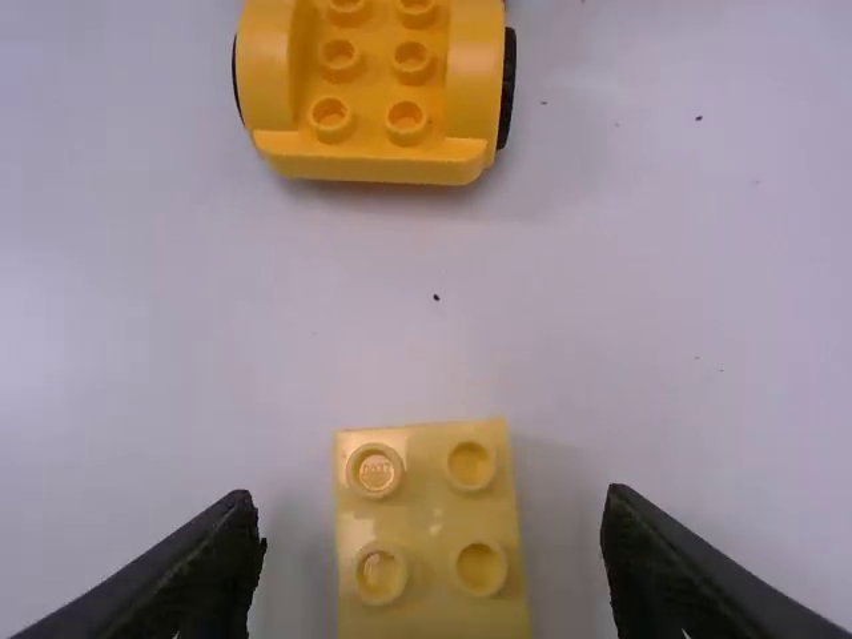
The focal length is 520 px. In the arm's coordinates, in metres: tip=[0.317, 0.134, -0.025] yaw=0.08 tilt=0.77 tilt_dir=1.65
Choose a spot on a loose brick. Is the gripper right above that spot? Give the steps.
Loose brick: pixel (427, 525)
Spot straight below the gripper: (431, 517)
Error right in the image ≈ 0.000 m
Error up in the image ≈ -0.001 m
Image right, in the arm's axes = (cos(yaw), sin(yaw)) = (cos(0.08), sin(0.08)) = (0.997, 0.080)
Image up, in the arm's axes = (-sin(yaw), cos(yaw)) = (-0.080, 0.997)
Move = error right * image right + error up * image up = 0.000 * (0.997, 0.080) + (-0.001) * (-0.080, 0.997) = (0.000, -0.001) m
Target = tip + move = (0.317, 0.134) + (0.000, -0.001) = (0.317, 0.133) m
Distance to move = sqrt(0.000^2 + (-0.001)^2) = 0.001 m
Lined up (within 0.02 m)? 0.001 < 0.02, so yes
